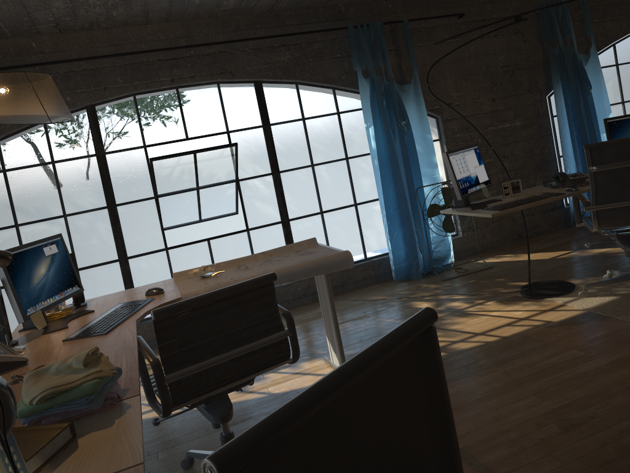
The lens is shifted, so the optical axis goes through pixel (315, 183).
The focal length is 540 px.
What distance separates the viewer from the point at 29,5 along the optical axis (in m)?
3.40

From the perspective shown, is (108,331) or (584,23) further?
(584,23)

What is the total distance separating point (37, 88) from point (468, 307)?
300cm

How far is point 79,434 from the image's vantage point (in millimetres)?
1285

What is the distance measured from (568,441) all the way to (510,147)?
3713mm

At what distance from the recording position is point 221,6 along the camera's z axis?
4197 mm

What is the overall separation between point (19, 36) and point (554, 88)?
15.7ft

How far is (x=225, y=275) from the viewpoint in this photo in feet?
9.32

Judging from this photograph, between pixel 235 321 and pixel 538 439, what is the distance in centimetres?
129

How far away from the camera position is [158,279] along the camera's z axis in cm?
1698

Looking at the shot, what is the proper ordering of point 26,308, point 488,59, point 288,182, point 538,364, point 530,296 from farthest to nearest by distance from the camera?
point 288,182 > point 488,59 > point 530,296 > point 538,364 > point 26,308

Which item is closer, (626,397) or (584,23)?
(626,397)

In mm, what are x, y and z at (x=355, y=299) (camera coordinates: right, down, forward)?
(338, 971, 4553)

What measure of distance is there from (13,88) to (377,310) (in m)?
2.91

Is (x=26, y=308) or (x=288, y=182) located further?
(x=288, y=182)

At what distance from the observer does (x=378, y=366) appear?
2.41ft

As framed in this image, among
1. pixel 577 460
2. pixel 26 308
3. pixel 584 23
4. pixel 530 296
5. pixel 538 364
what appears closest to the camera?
pixel 577 460

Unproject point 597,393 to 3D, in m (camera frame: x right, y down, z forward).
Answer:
(1.25, 0.93, 2.40)

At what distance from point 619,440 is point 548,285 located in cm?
195

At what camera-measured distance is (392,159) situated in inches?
186

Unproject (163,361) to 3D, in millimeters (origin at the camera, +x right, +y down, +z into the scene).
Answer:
(-529, 621, 1902)

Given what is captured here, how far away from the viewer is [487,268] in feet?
15.4

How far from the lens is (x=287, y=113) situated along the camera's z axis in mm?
17660
